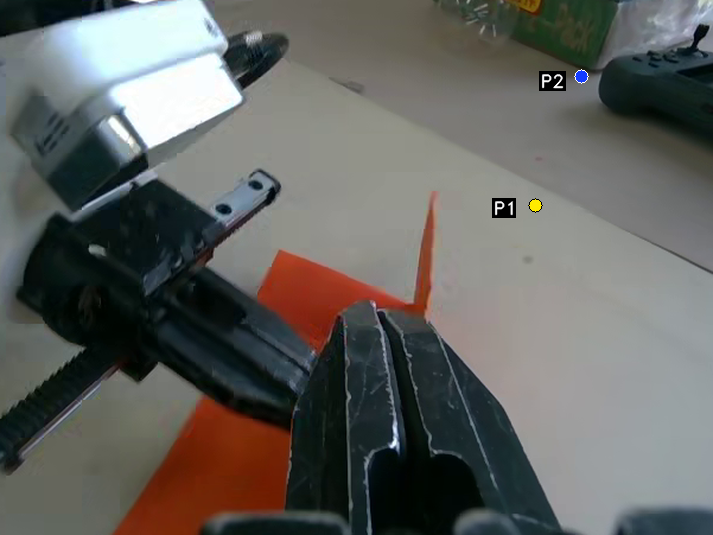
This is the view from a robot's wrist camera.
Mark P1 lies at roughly 275 millimeters from the camera.
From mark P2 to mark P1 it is 199 millimeters.
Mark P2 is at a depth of 399 millimeters.
